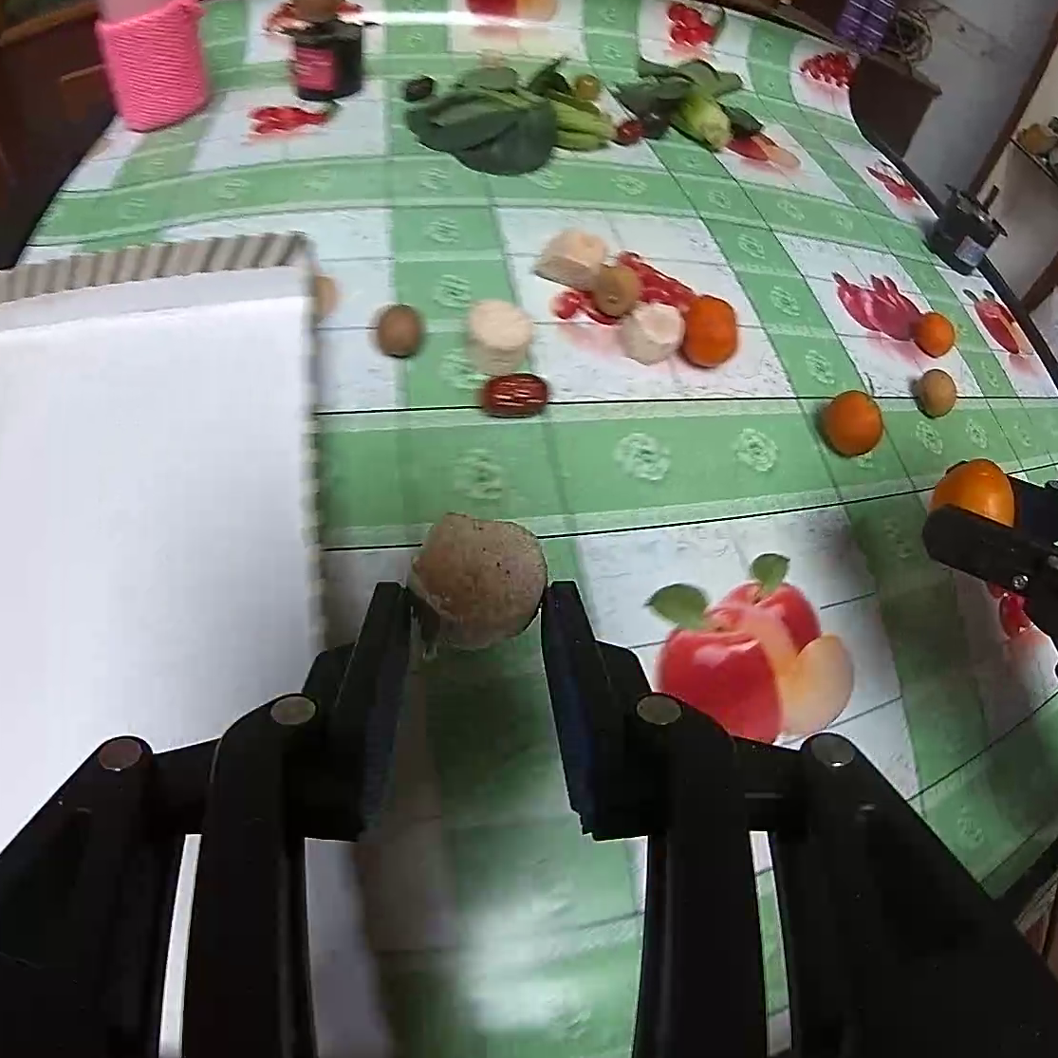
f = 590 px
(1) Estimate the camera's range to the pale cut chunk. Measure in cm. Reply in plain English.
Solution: Around 25.0 centimetres.
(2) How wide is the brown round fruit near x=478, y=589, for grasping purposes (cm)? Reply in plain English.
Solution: Looks like 2.8 centimetres.
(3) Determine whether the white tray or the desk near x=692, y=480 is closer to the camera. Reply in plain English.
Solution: It's the white tray.
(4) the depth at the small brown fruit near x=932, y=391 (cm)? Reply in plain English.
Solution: It's 25.9 centimetres away.
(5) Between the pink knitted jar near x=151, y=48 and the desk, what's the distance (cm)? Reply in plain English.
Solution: approx 44.3 centimetres
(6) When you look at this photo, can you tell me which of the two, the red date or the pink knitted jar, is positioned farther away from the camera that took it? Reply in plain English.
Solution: The pink knitted jar, by depth.
